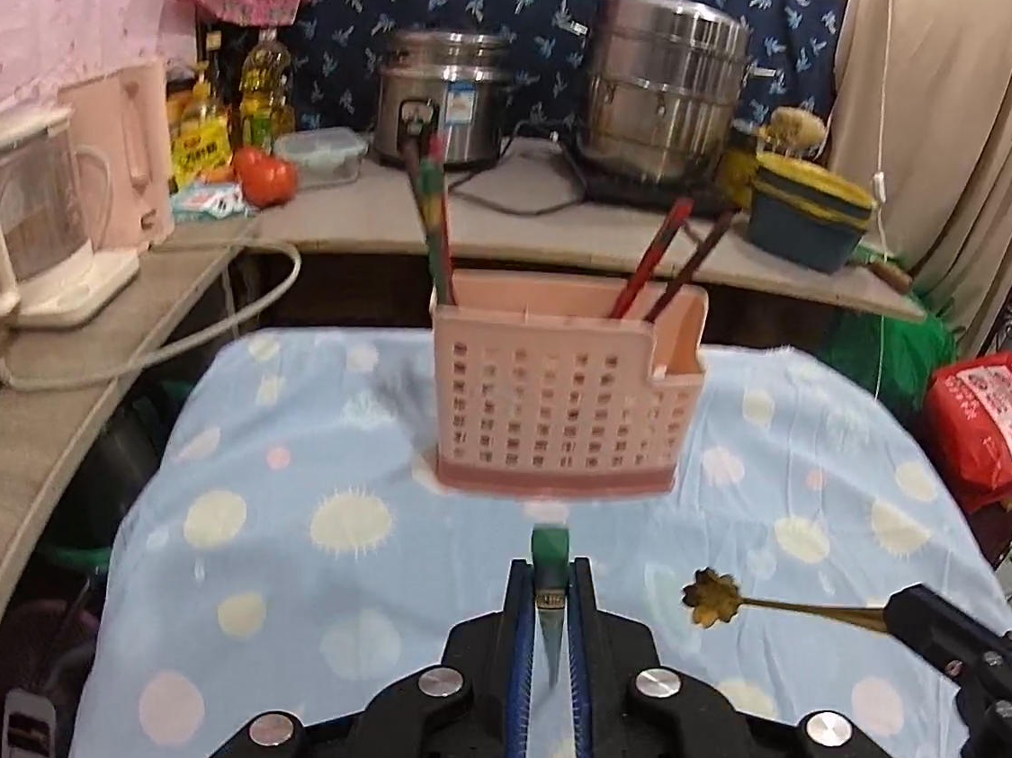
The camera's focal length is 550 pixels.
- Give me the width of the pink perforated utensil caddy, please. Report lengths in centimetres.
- 17.9 cm
